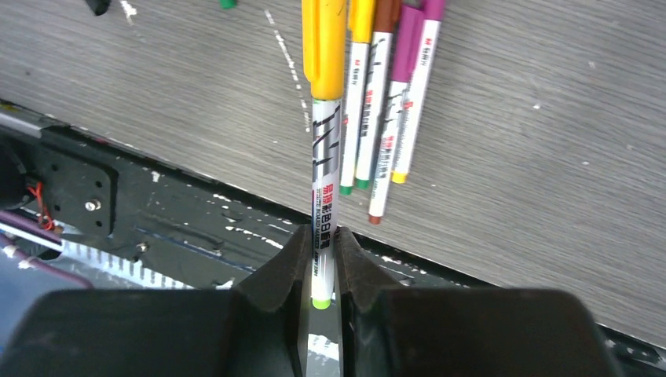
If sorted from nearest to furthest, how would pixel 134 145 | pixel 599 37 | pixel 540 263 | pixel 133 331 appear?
pixel 133 331
pixel 599 37
pixel 540 263
pixel 134 145

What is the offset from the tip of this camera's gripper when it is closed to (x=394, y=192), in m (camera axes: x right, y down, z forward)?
(0.050, -0.019, 0.094)

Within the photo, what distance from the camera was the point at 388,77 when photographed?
0.691 ft

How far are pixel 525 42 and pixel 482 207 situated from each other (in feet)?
0.35

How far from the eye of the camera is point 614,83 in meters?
0.19

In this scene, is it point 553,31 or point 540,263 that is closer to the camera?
point 553,31

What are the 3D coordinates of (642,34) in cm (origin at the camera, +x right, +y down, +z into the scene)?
(16.8, -8.5, 18.1)

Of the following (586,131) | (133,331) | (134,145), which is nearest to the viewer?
(133,331)

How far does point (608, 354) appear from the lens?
0.03 m

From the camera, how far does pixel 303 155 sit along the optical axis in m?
0.24

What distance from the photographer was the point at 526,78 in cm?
19.9

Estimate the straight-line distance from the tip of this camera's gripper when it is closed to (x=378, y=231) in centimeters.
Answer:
11.7

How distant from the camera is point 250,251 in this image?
0.943ft

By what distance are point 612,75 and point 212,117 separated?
0.25 metres

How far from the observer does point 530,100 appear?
20.3 centimetres

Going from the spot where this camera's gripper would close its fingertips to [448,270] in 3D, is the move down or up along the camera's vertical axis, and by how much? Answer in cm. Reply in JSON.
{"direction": "down", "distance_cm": 4.2}

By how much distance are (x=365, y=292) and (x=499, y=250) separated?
208 millimetres

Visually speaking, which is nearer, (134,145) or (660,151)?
(660,151)

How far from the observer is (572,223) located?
0.23 m

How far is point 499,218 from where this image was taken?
0.24 meters

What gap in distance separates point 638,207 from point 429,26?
0.18 m

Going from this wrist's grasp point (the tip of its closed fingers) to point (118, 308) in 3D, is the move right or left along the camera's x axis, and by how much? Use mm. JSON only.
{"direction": "left", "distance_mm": 18}

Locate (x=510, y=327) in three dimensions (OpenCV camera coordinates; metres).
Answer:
(0.017, 0.013, 0.032)

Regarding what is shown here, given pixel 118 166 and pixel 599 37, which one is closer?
pixel 599 37

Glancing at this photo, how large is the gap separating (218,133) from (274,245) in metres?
0.10

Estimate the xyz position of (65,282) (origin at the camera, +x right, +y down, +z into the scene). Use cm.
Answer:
(-26.5, 9.0, 33.8)

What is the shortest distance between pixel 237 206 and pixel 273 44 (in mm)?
125
